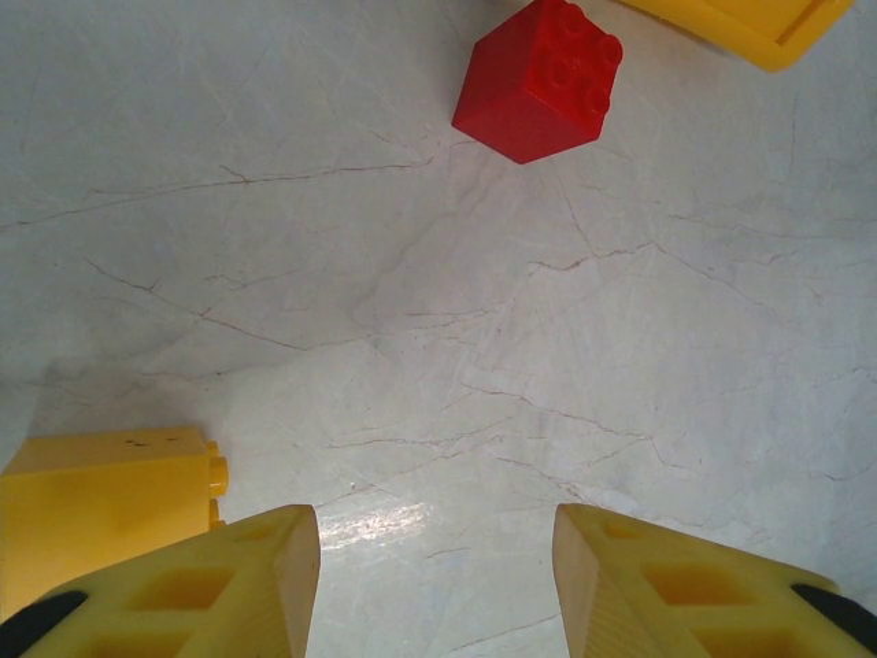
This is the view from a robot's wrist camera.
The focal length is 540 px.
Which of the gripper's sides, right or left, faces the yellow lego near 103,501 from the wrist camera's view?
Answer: left
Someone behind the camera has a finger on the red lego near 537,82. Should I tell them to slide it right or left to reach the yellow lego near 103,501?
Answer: left
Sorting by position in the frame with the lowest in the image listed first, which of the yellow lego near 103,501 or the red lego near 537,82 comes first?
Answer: the yellow lego
